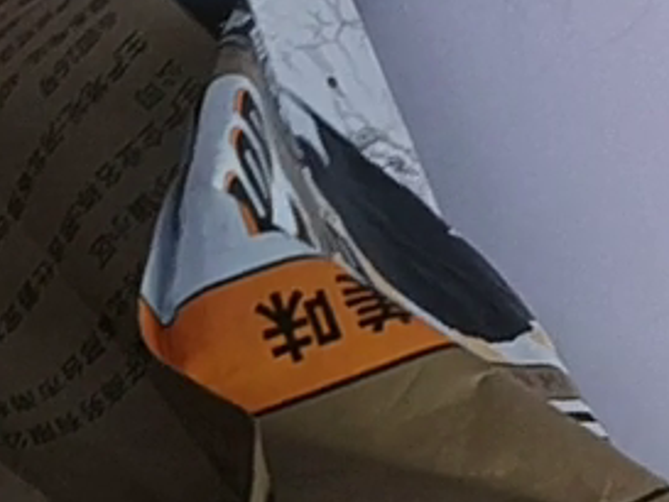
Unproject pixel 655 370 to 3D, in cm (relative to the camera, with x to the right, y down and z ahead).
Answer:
(27.3, 10.1, 66.3)

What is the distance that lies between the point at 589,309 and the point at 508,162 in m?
0.150

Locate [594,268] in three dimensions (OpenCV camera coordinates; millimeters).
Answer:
(224, 14, 691)

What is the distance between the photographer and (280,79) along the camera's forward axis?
1.862 feet

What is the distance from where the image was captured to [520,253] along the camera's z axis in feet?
2.381

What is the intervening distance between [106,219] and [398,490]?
8.5 cm

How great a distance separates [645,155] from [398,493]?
25.28 inches

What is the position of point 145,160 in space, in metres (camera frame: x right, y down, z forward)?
(-0.034, -0.016, 0.146)

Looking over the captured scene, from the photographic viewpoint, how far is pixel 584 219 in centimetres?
69.5

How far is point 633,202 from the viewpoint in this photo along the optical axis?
67.2cm

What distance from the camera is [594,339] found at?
691 millimetres

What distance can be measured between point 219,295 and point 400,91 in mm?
707

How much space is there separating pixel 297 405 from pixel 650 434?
65.0cm

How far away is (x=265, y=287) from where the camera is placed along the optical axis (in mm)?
99

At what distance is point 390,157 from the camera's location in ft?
2.152

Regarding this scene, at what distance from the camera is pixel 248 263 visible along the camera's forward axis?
0.331 feet

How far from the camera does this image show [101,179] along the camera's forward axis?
0.151 meters
